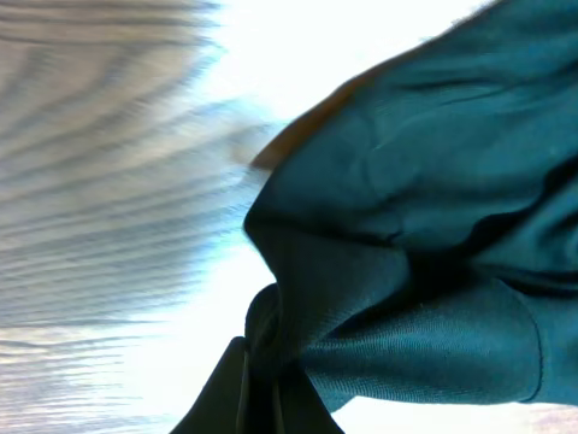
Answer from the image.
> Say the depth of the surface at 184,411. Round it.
22 centimeters
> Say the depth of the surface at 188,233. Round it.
17 centimeters
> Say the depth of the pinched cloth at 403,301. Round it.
20 centimeters
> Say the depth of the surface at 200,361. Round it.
20 centimeters
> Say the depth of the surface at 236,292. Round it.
19 centimeters
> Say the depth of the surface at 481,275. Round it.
21 centimeters
